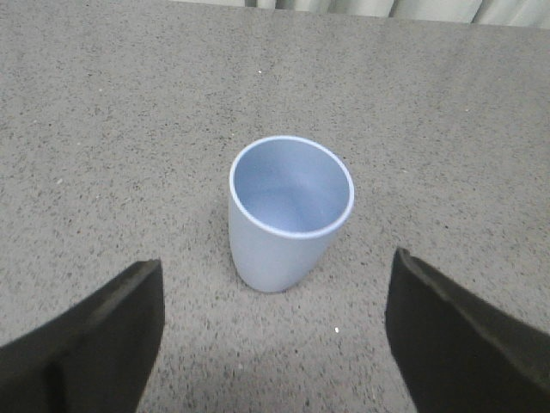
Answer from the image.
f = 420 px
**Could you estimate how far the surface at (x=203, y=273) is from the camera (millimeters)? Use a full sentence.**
Along the camera's viewing axis, the surface at (x=203, y=273) is 325 mm out.

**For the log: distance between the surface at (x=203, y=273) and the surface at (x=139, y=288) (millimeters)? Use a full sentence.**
The 3D distance between the surface at (x=203, y=273) and the surface at (x=139, y=288) comes to 235 mm.

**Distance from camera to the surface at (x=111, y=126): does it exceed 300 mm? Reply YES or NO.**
YES

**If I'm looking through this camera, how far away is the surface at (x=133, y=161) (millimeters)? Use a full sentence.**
Along the camera's viewing axis, the surface at (x=133, y=161) is 380 mm out.

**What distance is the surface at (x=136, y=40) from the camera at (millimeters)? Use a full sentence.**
Along the camera's viewing axis, the surface at (x=136, y=40) is 488 mm out.

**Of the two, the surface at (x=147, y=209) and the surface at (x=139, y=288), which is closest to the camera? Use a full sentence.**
Of the surface at (x=139, y=288) and the surface at (x=147, y=209), the one nearer the lens is the surface at (x=139, y=288).

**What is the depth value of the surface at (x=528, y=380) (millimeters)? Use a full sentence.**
The picture puts the surface at (x=528, y=380) at a depth of 63 mm.

